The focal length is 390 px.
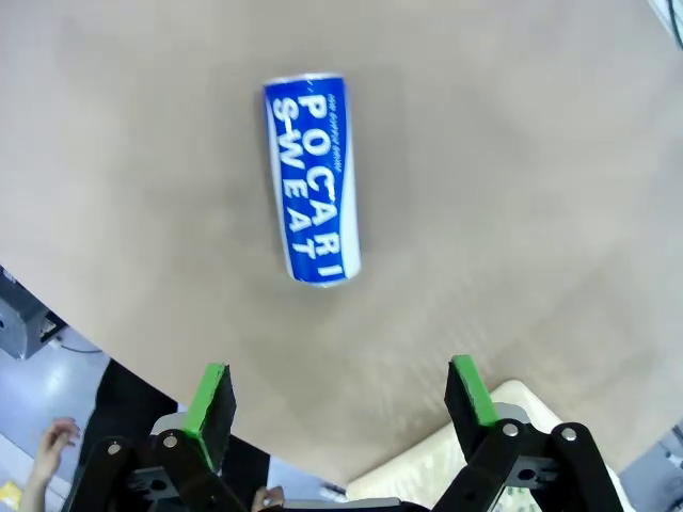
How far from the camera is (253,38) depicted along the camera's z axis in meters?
0.229

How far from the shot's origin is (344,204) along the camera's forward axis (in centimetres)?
23.5

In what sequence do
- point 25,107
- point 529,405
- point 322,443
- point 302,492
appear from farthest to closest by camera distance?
point 302,492, point 322,443, point 529,405, point 25,107

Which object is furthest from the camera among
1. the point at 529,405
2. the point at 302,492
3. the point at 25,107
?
the point at 302,492

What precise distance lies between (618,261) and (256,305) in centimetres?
32.9

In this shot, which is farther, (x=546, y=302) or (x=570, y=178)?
(x=546, y=302)

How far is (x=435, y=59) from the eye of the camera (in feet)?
0.766

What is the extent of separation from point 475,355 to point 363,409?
12.1 cm

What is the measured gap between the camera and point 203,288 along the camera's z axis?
0.313 meters

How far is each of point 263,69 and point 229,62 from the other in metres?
0.025

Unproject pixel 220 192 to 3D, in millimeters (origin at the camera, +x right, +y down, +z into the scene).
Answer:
(-90, -52, 277)

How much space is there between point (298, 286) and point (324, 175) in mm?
114

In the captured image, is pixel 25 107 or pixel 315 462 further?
pixel 315 462

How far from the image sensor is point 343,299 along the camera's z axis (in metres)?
0.313

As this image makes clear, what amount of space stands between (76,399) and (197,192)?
77.90 inches

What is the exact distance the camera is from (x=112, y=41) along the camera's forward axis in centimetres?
22.5

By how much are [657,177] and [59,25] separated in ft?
1.758

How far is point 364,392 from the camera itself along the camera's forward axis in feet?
1.167

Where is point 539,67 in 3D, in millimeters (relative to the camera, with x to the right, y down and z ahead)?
(144, -141, 231)

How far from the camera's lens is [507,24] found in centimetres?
21.9

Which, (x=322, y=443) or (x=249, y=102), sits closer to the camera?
(x=249, y=102)

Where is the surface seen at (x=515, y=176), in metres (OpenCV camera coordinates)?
(0.132, -0.064, 0.267)

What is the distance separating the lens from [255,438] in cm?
39.2
